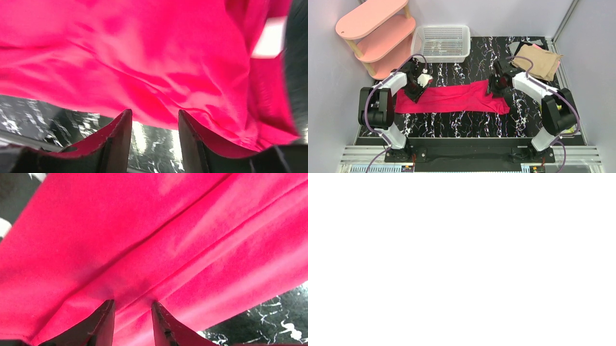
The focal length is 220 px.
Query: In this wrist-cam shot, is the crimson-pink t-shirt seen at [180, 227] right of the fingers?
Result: Yes.
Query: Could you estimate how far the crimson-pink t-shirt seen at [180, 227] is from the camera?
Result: ~11.9 cm.
